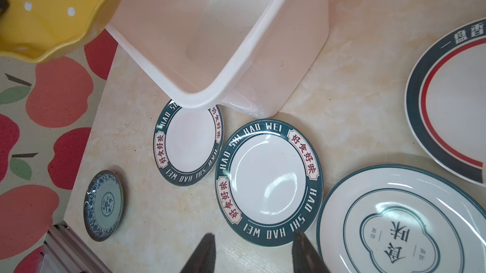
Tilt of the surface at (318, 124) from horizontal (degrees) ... 0 deg
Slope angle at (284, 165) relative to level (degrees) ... 1 deg
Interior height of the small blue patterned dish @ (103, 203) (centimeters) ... 1.2cm
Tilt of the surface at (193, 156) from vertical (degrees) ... 89 deg
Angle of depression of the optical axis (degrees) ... 60 deg
